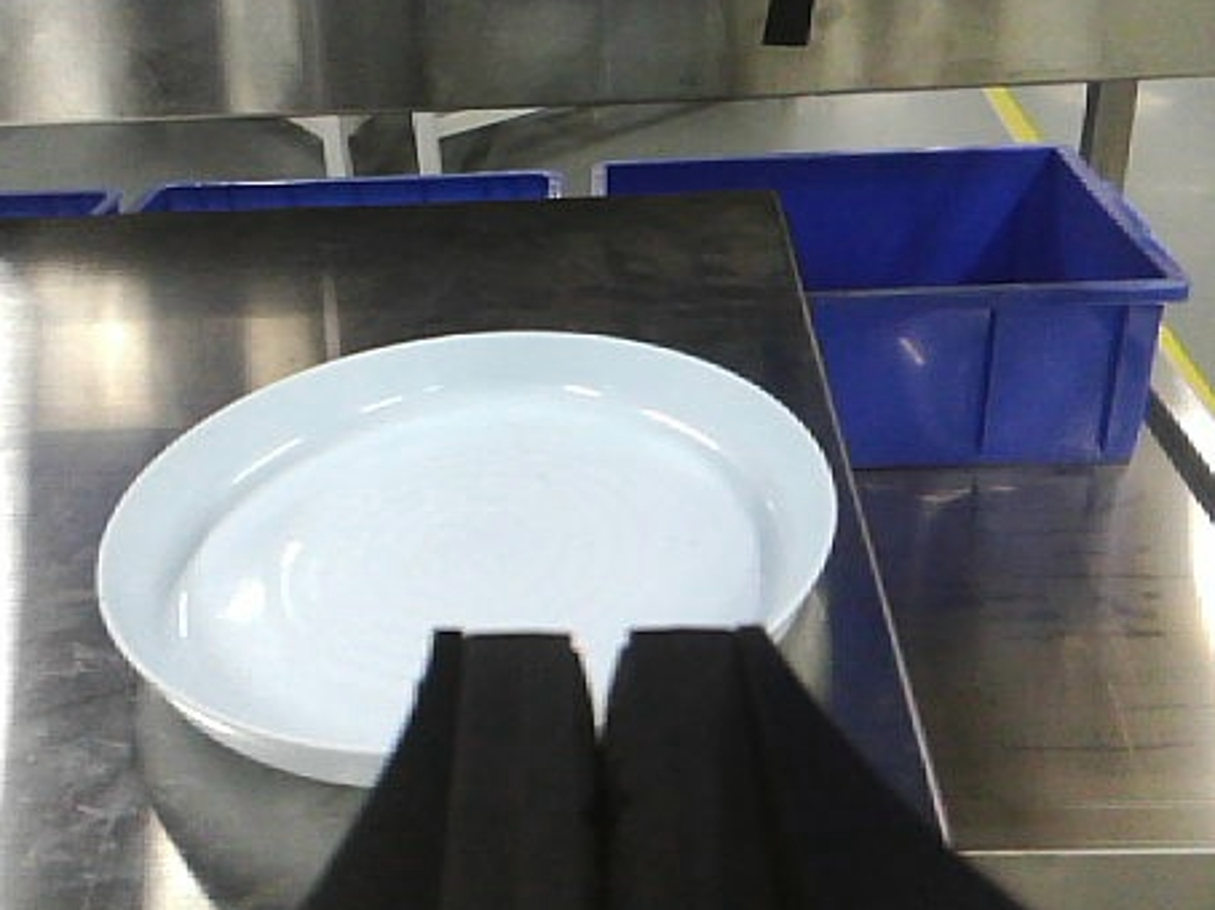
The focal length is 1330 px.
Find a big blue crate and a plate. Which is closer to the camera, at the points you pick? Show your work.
Big blue crate: pixel (929, 343), depth ≈ 101.9 cm
Plate: pixel (584, 485), depth ≈ 38.6 cm
Comparison: 38.6 < 101.9
Closer: plate
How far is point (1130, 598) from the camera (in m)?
0.935
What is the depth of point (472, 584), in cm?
35.0
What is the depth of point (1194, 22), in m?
0.517
